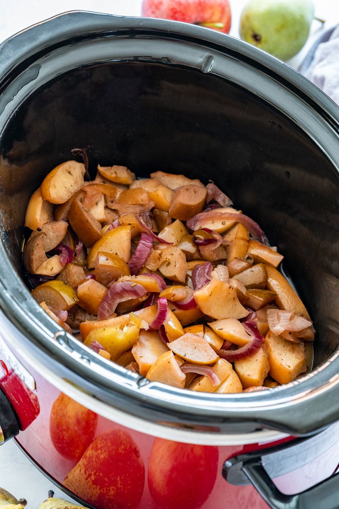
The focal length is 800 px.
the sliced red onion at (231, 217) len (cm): 6
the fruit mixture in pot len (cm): 23
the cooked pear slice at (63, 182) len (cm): 4
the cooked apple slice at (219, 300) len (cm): 4
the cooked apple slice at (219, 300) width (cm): 3
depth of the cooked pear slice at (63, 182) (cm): 59
